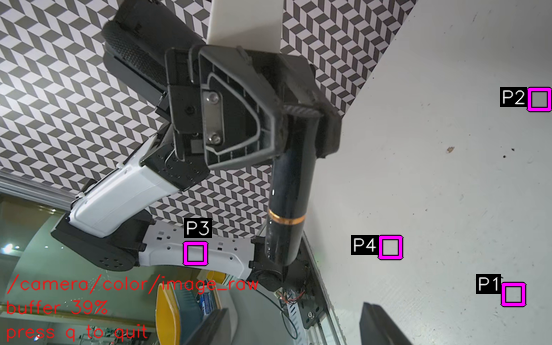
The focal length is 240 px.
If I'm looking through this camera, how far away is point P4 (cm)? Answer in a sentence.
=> Its depth is about 36.6 cm.
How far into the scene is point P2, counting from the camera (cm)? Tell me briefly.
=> Looks like 27.7 cm.
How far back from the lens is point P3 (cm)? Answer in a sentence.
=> I'd say 41.4 cm.
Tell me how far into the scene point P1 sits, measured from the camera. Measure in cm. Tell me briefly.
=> Maybe 23.1 cm.
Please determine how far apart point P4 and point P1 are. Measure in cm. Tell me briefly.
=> ~14.8 cm
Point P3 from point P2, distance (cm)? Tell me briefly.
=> Roughly 51.9 cm.
